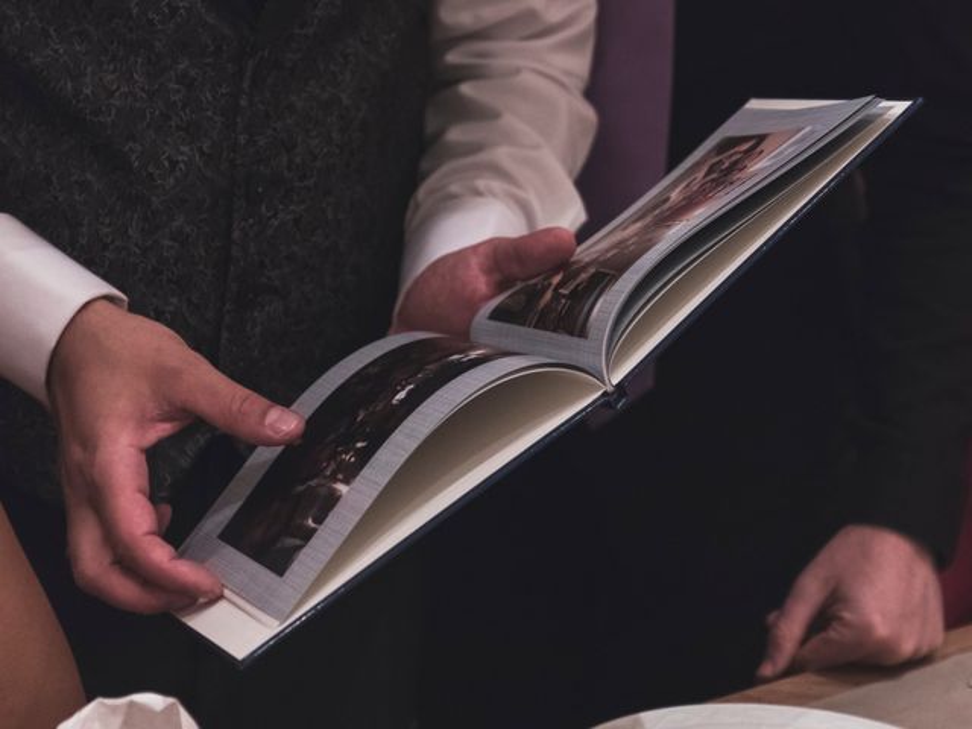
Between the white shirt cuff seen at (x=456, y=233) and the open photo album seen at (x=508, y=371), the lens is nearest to the open photo album.
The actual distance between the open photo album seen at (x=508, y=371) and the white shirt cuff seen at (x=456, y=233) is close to 38.3 centimeters.
